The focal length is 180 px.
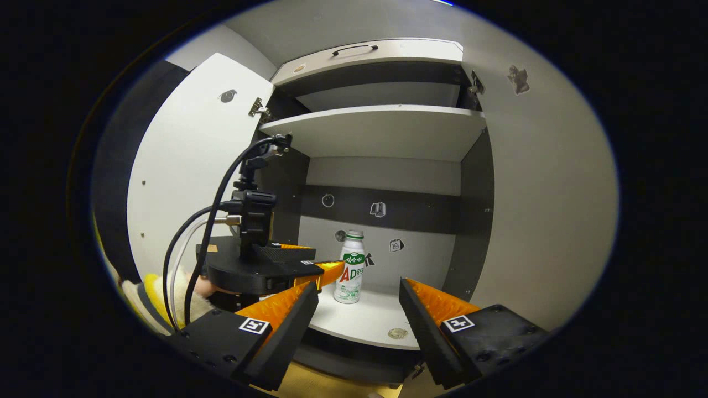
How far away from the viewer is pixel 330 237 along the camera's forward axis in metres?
0.530

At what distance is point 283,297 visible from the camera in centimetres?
10.6

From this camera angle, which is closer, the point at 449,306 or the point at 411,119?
the point at 449,306

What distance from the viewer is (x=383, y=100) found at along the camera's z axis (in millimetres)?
428

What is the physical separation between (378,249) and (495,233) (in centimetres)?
35.3

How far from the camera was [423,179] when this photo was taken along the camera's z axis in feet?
1.491

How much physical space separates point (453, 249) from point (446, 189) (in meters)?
0.184

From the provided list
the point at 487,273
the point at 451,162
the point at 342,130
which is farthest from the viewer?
the point at 451,162

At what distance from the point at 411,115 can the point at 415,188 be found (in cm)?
24.8

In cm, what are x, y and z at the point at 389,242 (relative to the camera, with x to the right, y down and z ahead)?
(9.5, 12.3, 47.1)

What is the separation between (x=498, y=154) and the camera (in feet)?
0.514

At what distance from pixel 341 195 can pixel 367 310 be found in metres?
0.370

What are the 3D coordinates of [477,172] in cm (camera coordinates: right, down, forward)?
(23.9, -6.8, 28.0)

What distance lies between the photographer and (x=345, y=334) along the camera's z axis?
0.234 metres

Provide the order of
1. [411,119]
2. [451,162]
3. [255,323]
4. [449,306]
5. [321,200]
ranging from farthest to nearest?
[321,200] → [451,162] → [411,119] → [449,306] → [255,323]

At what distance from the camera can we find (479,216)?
0.259 metres

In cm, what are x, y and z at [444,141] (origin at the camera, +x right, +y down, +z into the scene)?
(19.3, -15.2, 32.4)

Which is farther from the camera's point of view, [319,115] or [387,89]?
[387,89]

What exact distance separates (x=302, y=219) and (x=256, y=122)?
0.374 meters

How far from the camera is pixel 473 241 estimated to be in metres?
0.271

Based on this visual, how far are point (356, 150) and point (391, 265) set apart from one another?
1.252ft

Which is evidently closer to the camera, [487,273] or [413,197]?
[487,273]

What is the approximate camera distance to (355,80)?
1.106 feet
